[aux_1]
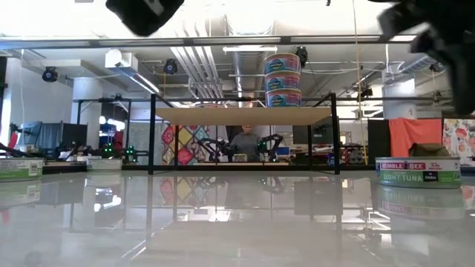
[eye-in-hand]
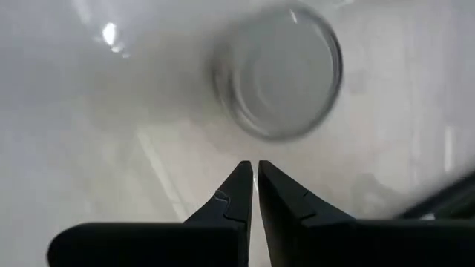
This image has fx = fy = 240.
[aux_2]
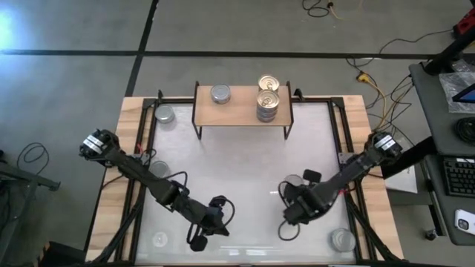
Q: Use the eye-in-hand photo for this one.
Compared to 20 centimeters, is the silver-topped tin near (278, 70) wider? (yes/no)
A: No.
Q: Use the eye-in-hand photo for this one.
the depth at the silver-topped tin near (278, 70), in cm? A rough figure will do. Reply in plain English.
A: The silver-topped tin near (278, 70) is at a depth of 19 centimeters.
